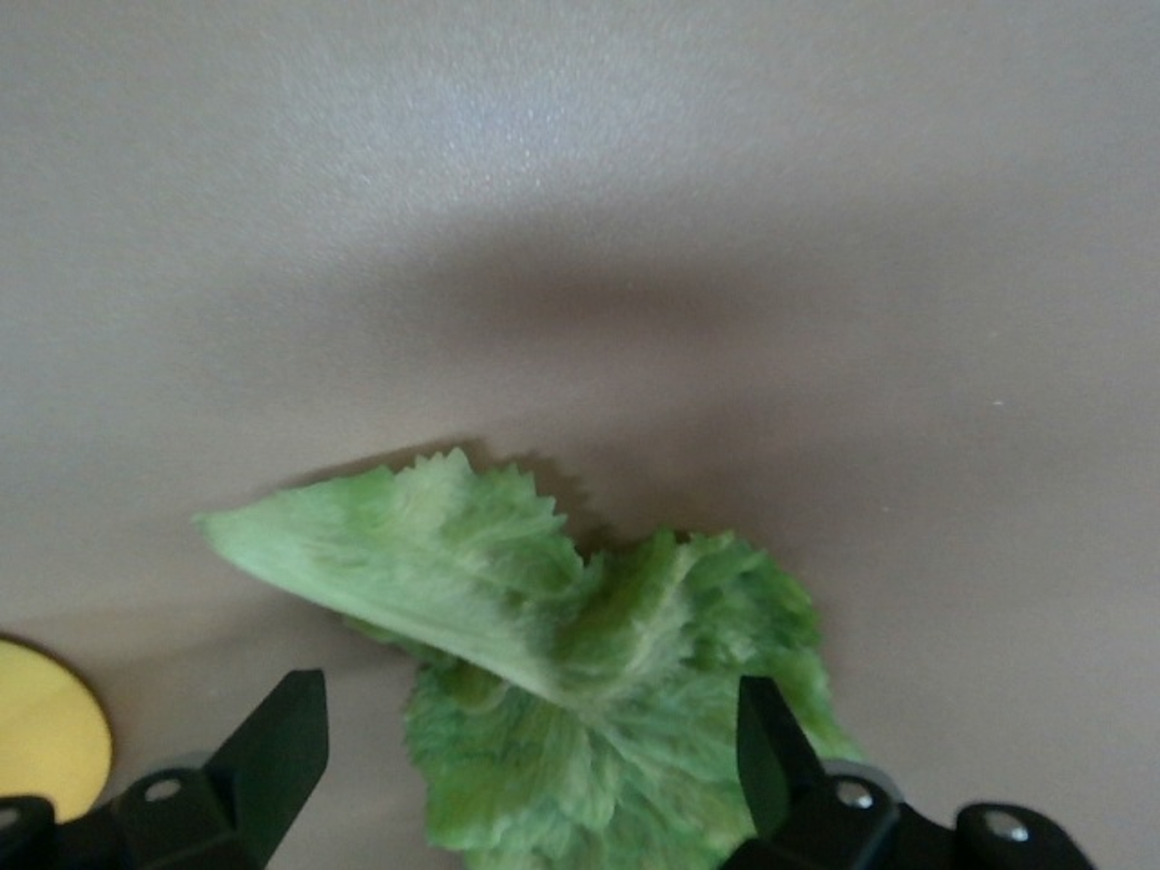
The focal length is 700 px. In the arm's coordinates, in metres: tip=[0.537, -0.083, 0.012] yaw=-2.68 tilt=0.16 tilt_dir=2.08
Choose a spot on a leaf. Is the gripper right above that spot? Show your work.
Leaf: at (599, 673)
Spot straight below the gripper: (538, 693)
Offset right in the image ≈ 0.014 m
Offset up in the image ≈ 0.004 m
Image right, in the arm's axes = (cos(yaw), sin(yaw)) = (cos(-2.68), sin(-2.68)) = (-0.895, -0.445)
Image up, in the arm's axes = (-sin(yaw), cos(yaw)) = (0.445, -0.895)
Move = offset right × image right + offset up × image up = 0.014 × (-0.895, -0.445) + 0.004 × (0.445, -0.895) = (-0.011, -0.010) m
Goal = tip + move = (0.537, -0.083) + (-0.011, -0.010) = (0.526, -0.093) m
Distance to move = √((-0.011)² + (-0.010)²) = 0.015 m
Lined up (within 0.02 m)? 0.015 < 0.02, so yes
